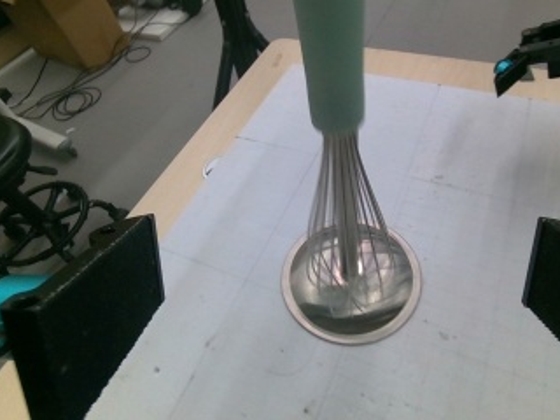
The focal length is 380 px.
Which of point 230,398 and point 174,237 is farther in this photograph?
point 174,237

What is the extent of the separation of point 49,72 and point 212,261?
217.6cm

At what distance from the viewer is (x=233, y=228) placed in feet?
1.564

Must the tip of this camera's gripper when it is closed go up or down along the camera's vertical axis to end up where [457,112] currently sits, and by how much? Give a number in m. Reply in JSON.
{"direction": "up", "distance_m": 0.148}

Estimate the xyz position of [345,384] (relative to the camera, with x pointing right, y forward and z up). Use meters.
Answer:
(0.060, 0.342, -0.159)

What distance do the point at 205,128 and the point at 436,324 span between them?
0.455 meters

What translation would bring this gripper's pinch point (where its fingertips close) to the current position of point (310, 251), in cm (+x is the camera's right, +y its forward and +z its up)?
(1.8, 31.8, -4.0)

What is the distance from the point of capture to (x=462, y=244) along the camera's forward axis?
40.9 centimetres

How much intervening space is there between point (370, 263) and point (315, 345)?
10.5 cm

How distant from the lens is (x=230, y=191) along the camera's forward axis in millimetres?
517

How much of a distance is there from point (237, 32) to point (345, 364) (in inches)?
49.24

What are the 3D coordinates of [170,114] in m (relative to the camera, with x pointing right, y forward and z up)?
(-0.479, 1.700, 0.421)

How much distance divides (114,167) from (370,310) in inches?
55.65

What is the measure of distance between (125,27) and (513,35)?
202.1 centimetres

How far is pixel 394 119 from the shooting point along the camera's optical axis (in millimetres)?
547

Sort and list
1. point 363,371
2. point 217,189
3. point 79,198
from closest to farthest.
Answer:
point 363,371 < point 217,189 < point 79,198

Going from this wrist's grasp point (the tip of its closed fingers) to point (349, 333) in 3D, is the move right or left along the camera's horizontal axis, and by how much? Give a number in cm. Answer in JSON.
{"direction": "right", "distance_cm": 5.0}

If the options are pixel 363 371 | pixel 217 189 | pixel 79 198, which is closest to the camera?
pixel 363 371

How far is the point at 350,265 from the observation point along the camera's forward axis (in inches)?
15.25

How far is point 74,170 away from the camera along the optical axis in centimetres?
157.0

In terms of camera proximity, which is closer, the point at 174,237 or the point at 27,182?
the point at 174,237

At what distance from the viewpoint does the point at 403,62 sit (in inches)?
25.84

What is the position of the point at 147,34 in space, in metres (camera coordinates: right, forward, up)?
(-0.723, 2.117, 0.968)

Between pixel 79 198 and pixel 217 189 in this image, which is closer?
pixel 217 189

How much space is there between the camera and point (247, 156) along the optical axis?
1.827ft

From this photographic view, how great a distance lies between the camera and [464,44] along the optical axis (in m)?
1.564

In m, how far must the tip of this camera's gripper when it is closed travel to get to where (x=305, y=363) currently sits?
0.286
